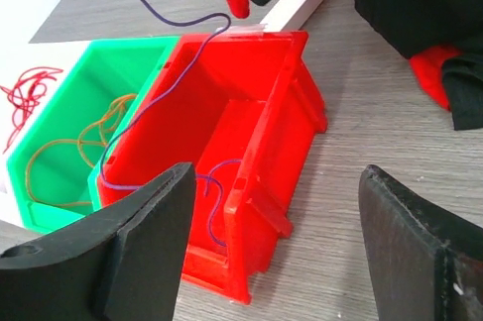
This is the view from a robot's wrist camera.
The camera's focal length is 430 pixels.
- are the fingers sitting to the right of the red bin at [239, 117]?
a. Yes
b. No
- a
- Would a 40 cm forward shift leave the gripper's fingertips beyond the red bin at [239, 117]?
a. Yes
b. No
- a
